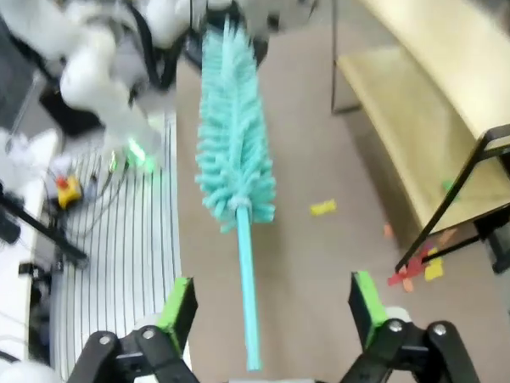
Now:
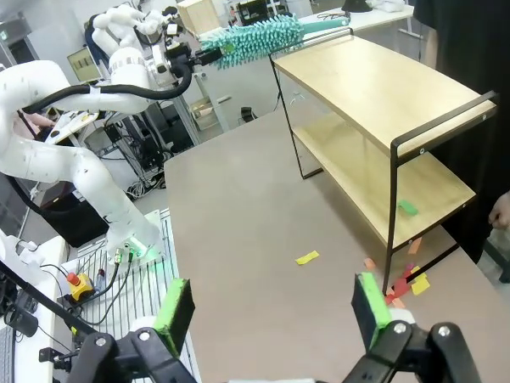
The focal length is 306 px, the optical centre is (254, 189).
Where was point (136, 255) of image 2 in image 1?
[132, 164]
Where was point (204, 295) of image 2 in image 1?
[203, 226]
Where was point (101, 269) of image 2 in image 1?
[93, 175]
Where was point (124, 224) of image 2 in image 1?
[123, 128]
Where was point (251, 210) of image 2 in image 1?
[269, 137]
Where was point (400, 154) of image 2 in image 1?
[486, 148]
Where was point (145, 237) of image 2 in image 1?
[145, 144]
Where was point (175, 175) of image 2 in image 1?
[188, 84]
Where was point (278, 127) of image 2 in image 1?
[312, 51]
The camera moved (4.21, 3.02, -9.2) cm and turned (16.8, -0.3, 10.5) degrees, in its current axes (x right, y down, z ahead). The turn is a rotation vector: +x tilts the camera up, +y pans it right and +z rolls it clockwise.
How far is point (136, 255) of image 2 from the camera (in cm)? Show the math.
In image 1: (132, 164)
Lens distortion: too large to triangulate
Depth ≈ 96.5 cm
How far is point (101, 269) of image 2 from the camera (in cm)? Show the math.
In image 1: (93, 175)
Lens distortion: too large to triangulate
Depth ≈ 98.9 cm
